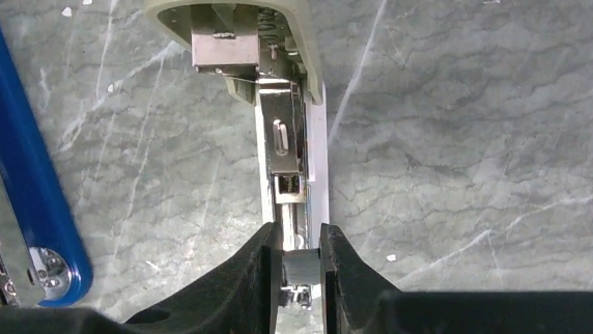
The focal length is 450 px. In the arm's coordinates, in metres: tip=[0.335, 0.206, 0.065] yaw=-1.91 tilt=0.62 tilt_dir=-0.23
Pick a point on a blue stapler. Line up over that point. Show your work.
Blue stapler: at (5, 161)
Going straight down, the gripper lands at: (314, 193)
Error right in the picture ≈ -0.138 m
Error up in the picture ≈ 0.014 m
Picture right, in the arm's axes = (cos(yaw), sin(yaw)) = (cos(-1.91), sin(-1.91)) = (-0.333, -0.943)
Picture up, in the arm's axes = (-sin(yaw), cos(yaw)) = (0.943, -0.333)
Move = error right · picture right + error up · picture up = -0.138 · (-0.333, -0.943) + 0.014 · (0.943, -0.333) = (0.059, 0.125) m
New position = tip + move = (0.335, 0.206) + (0.059, 0.125) = (0.394, 0.331) m
Length of the move = √(0.059² + 0.125²) = 0.138 m
Lined up before moving (within 0.02 m)? 0.138 ≥ 0.02, so no
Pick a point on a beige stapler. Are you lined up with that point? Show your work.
Beige stapler: at (270, 38)
Going straight down, the gripper lands at: (314, 193)
Error right in the picture ≈ -0.001 m
Error up in the picture ≈ 0.061 m
Picture right, in the arm's axes = (cos(yaw), sin(yaw)) = (cos(-1.91), sin(-1.91)) = (-0.333, -0.943)
Picture up, in the arm's axes = (-sin(yaw), cos(yaw)) = (0.943, -0.333)
Move = error right · picture right + error up · picture up = -0.001 · (-0.333, -0.943) + 0.061 · (0.943, -0.333) = (0.058, -0.019) m
New position = tip + move = (0.335, 0.206) + (0.058, -0.019) = (0.393, 0.187) m
Length of the move = √(0.058² + (-0.019)²) = 0.061 m
Lined up (within 0.02 m)? 0.061 ≥ 0.02, so no
